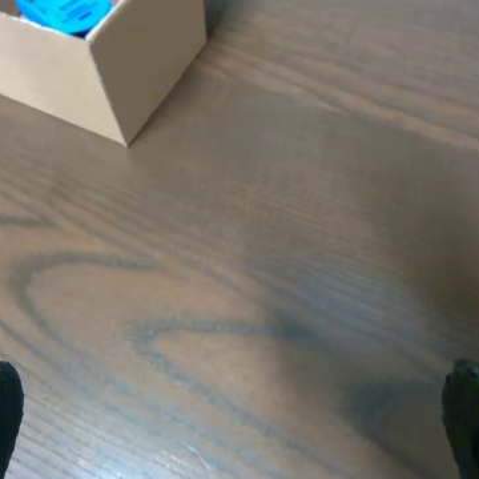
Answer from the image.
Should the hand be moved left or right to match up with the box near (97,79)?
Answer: Left.
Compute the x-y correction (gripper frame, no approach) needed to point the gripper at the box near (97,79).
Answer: 8.6 cm left, 4.9 cm up.
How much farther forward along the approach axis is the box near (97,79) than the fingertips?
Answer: About 22.3 cm.
